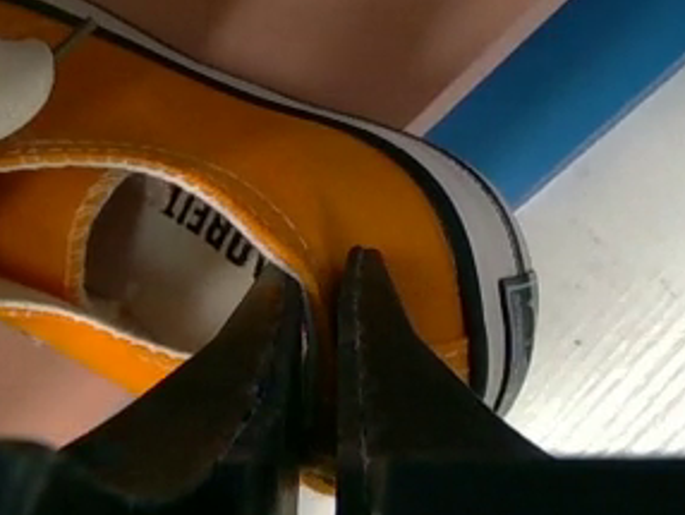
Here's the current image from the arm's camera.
**I need to know if the orange sneaker located at <286, 185> is closer than 10 inches to the camera. Reply YES or NO.**
YES

**I need to know if pixel <250, 13> is closer than 20 inches to the camera. Reply YES or NO.**
YES

**I need to know if pixel <427, 408> is closer than 6.8 inches to the camera. Reply YES or NO.**
YES

**I need to know if pixel <403, 274> is closer than 3 inches to the camera. Reply YES or NO.**
NO

**I need to know if pixel <576, 343> is closer than 6.4 inches to the camera. Reply YES or NO.**
NO

